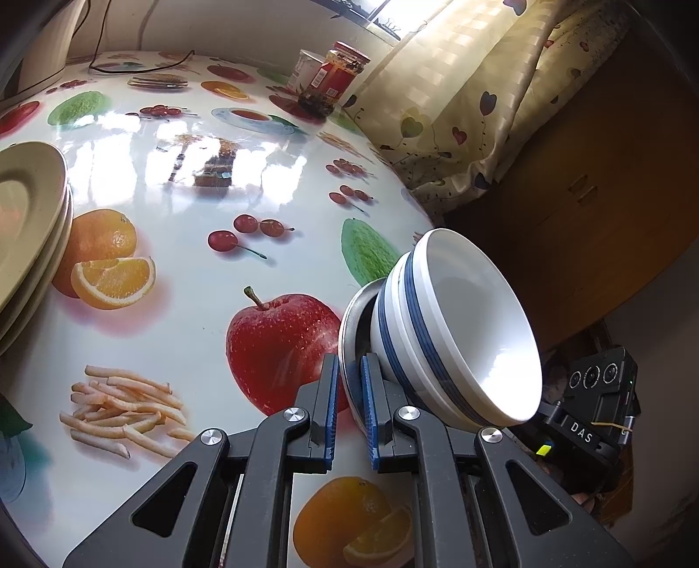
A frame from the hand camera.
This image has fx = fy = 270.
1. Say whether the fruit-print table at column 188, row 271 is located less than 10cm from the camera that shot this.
nope
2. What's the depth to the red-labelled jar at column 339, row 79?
~32.2cm
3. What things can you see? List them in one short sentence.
I can see stacked bowls, a stack of plates, a jar, a white container, a cable, a curtain and a table covered in food pictures.
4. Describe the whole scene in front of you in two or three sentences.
A glossy white table printed with fruit and other food fills most of the view, with a stack of plates on the left and tilted, nested bowls by the gripper on the right. A jar and a white container stand near the far edge. Behind them, a patterned curtain hangs by a bright window, next to a brown wooden surface.
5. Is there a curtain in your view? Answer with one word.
Yes
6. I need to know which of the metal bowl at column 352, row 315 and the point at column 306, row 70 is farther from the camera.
the point at column 306, row 70
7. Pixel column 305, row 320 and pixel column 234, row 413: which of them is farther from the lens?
pixel column 305, row 320
